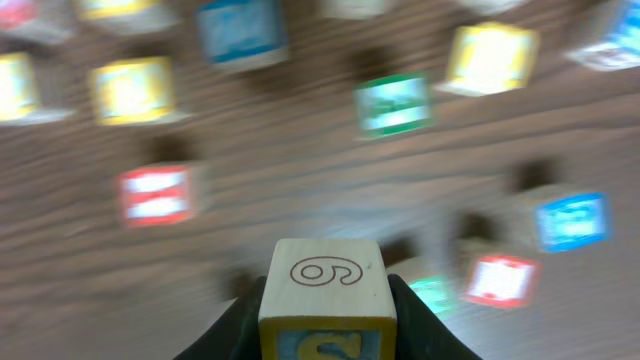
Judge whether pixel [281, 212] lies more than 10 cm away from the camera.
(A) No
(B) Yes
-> B
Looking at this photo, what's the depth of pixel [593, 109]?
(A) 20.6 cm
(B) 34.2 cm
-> A
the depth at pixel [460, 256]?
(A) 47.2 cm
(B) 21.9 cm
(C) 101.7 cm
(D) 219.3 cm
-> B
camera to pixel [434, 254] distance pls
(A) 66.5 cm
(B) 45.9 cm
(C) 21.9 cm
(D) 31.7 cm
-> C
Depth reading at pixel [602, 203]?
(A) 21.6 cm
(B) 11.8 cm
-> A
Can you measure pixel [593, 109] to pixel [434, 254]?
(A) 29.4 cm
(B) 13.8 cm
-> B
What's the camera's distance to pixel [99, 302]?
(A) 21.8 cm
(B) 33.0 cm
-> A
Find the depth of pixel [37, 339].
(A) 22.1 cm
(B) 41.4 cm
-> A
